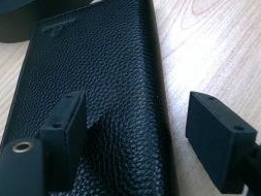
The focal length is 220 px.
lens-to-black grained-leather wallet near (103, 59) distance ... 5.2 in.
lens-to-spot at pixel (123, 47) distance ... 5.2 in.
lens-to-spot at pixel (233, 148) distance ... 2.7 in.
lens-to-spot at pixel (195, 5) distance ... 6.3 in.
